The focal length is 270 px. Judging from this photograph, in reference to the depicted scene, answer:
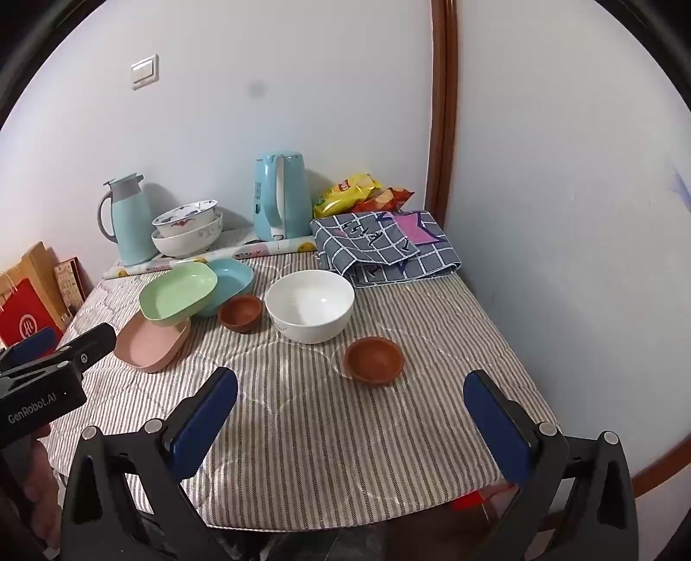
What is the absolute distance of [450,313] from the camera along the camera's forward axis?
0.421m

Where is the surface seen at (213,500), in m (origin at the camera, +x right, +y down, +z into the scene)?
(-0.142, 0.214, 0.184)

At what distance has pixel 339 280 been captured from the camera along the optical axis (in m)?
0.392

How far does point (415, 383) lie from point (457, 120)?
0.660 meters

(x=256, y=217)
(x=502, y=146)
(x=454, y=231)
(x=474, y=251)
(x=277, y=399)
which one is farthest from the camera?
(x=454, y=231)

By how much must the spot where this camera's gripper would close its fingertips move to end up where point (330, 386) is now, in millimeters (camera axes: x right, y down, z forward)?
(-26, 77, 183)

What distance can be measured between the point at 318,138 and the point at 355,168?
0.436 feet

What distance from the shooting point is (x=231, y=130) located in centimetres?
54.0

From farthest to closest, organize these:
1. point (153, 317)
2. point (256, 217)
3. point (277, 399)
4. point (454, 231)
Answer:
point (454, 231) → point (256, 217) → point (153, 317) → point (277, 399)

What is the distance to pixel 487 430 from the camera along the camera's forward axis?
3.14 inches

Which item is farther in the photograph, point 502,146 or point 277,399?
point 502,146

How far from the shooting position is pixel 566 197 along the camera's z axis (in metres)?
0.304

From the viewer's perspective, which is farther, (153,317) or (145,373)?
(153,317)

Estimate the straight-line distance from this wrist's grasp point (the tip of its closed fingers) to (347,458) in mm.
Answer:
175

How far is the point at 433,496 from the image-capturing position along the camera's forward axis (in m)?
0.202

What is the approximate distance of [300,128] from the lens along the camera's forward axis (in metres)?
0.579

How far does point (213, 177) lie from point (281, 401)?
612 millimetres

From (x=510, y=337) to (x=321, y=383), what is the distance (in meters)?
0.436

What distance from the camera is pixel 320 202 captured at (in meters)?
0.620

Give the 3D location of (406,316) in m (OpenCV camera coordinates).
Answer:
(0.087, 0.036, 0.412)

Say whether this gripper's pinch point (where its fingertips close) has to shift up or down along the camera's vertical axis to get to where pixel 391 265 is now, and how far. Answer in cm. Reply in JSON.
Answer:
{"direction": "up", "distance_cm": 9.1}

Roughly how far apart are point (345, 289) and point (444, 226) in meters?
0.518

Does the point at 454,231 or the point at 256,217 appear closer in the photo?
the point at 256,217

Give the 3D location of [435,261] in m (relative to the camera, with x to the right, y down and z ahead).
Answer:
(0.163, -0.062, 0.492)

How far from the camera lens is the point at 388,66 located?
1.661ft

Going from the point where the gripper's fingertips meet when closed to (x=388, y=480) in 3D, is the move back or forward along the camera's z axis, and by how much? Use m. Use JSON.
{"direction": "forward", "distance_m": 0.090}

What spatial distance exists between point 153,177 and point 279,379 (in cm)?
67.9
